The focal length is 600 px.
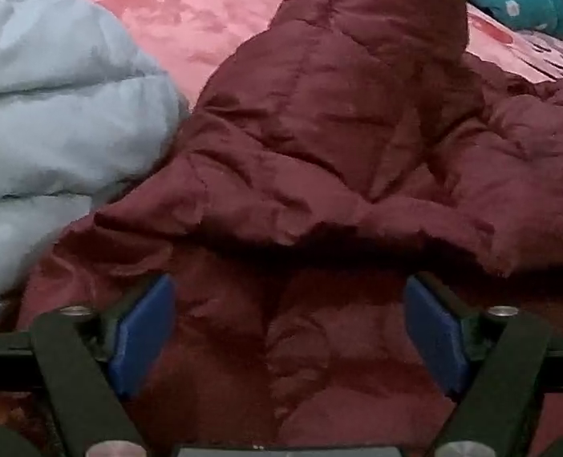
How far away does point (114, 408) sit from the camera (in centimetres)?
7.4

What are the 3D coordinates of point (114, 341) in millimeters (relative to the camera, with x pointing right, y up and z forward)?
(-29, -20, 100)

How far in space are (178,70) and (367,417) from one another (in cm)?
21.0

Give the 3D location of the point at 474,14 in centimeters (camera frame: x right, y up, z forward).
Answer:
(23.3, 25.4, 65.4)

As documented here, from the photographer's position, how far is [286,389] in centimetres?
16.9

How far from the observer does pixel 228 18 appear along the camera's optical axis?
0.375 metres

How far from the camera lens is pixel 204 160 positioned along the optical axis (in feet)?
0.587

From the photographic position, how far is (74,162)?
162mm

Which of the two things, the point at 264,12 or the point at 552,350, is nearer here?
the point at 552,350

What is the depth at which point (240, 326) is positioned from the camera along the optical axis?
0.575 feet

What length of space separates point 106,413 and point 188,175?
109mm

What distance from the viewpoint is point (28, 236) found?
15.0 centimetres

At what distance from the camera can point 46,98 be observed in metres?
0.160

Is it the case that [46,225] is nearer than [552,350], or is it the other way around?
[552,350]

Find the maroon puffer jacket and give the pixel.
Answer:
(408, 177)

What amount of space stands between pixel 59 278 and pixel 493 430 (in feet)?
0.391

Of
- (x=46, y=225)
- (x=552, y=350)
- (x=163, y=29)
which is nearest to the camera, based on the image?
(x=552, y=350)

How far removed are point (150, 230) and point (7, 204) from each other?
0.040 meters
